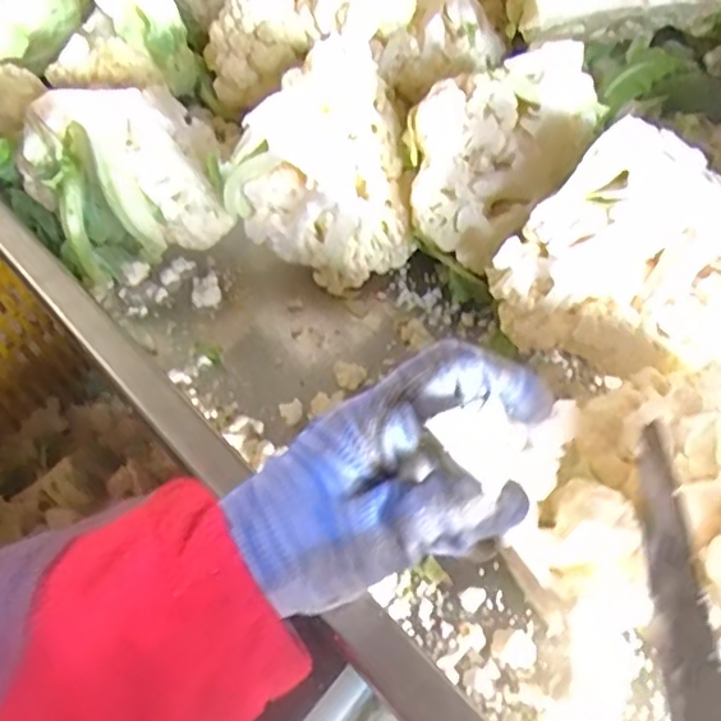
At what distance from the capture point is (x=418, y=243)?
41.3 centimetres

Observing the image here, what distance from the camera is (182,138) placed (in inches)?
16.85

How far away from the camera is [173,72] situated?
48.9 cm

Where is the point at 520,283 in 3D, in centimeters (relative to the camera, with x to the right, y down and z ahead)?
(8.2, -3.9, 36.5)

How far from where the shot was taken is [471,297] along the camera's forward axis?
1.359ft

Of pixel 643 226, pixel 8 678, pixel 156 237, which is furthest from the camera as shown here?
pixel 156 237

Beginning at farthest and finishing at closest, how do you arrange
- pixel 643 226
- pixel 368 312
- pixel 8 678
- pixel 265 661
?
pixel 368 312
pixel 643 226
pixel 265 661
pixel 8 678

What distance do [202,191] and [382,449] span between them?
8.84 inches

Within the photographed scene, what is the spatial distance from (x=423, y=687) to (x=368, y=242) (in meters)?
0.238

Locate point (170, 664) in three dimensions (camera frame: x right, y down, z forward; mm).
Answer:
(-58, 93, 219)

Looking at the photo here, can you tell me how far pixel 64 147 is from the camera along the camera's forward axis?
38.6 centimetres

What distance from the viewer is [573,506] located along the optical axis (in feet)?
0.911

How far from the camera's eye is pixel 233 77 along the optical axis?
46.8 centimetres

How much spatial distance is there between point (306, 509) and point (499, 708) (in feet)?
0.454

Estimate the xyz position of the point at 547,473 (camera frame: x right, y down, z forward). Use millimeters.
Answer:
(75, 45, 287)

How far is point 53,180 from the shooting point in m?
0.395

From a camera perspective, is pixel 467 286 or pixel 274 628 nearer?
pixel 274 628

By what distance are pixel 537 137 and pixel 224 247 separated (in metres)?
0.200

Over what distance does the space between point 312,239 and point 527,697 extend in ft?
0.842

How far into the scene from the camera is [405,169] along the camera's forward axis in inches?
16.61

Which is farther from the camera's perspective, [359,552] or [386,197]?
[386,197]

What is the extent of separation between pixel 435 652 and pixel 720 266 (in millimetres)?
223
